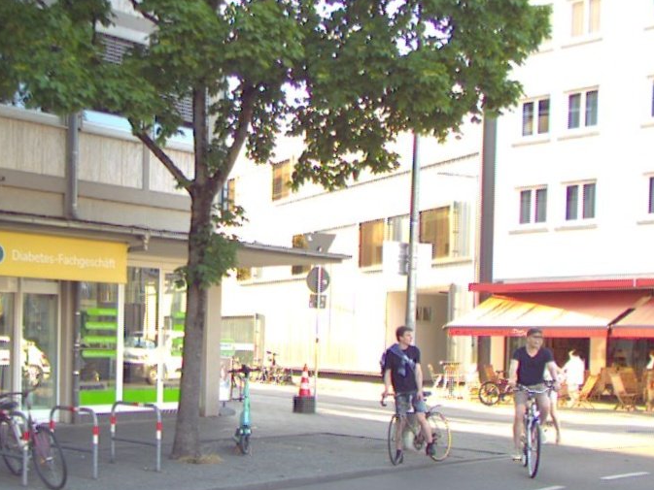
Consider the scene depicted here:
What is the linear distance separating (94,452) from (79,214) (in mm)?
3739

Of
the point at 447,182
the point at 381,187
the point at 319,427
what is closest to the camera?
the point at 319,427

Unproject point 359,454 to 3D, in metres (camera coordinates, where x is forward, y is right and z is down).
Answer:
(14.03, 0.44, 2.85)

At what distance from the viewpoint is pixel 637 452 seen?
50.5 ft

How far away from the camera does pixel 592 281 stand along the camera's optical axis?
1279 inches

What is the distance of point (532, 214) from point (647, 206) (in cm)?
369

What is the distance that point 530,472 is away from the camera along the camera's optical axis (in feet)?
42.4

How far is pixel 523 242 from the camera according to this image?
34.8 m

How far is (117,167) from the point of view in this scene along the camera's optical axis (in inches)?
689

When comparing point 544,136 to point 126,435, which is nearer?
point 126,435

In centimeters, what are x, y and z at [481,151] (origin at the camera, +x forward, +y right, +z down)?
(3623, 497, -296)

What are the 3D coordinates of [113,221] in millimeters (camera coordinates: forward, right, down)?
(14808, -3276, -390)

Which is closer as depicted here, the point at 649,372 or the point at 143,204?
the point at 143,204

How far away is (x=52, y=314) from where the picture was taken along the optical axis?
53.9 ft

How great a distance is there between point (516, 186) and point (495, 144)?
1731mm

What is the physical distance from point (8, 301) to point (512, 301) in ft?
67.8

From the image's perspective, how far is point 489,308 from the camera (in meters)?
32.9

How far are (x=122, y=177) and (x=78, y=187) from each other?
1135 millimetres

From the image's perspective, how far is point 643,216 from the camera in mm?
32769

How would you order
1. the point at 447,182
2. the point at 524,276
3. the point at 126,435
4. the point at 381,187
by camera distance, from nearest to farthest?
the point at 126,435
the point at 524,276
the point at 447,182
the point at 381,187

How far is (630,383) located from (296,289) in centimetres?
2023

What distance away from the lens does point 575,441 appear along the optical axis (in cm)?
1680

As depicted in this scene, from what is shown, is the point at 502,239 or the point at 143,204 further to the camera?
the point at 502,239
